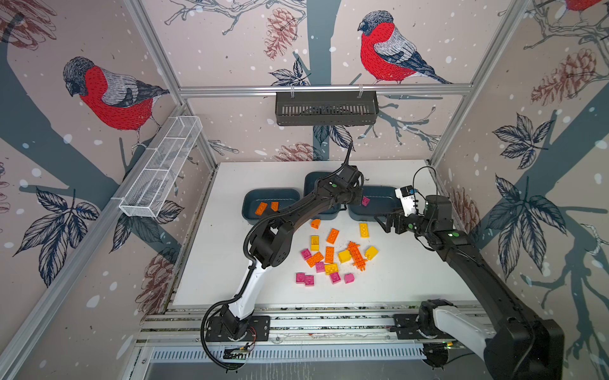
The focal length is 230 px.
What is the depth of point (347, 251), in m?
0.897
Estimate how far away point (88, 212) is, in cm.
59.4
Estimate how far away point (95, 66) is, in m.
0.621
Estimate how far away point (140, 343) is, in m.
0.733
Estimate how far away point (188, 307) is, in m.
0.813
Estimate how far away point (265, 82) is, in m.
0.955
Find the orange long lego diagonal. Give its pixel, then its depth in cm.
(317, 257), 89.7 cm
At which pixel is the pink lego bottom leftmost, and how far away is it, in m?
(300, 277), 0.843 m
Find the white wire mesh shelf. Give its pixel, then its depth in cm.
(145, 197), 71.3 cm
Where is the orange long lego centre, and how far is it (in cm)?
(329, 250), 92.2 cm
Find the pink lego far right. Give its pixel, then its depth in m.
(349, 278), 0.843 m
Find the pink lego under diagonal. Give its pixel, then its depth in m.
(320, 265), 0.872 m
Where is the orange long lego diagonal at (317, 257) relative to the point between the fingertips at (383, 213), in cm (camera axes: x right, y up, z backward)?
-23.1, -18.2, -8.0
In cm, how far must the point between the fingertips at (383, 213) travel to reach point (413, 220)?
13.0
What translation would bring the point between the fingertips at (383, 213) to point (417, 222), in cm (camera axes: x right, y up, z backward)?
6.1, -1.0, 13.2
